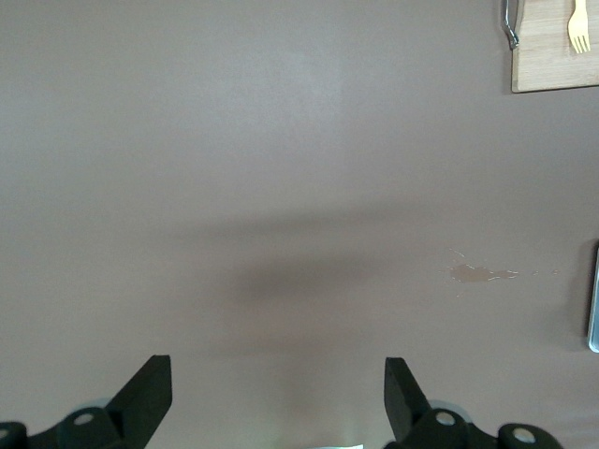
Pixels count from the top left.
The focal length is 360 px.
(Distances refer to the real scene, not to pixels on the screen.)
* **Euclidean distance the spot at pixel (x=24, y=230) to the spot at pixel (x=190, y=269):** 262mm.
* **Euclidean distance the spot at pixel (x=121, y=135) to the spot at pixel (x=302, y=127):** 268mm.
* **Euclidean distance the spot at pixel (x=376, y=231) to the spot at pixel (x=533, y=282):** 282mm.
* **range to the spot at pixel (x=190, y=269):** 583mm.
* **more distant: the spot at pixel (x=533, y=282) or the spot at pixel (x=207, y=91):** The spot at pixel (x=533, y=282).
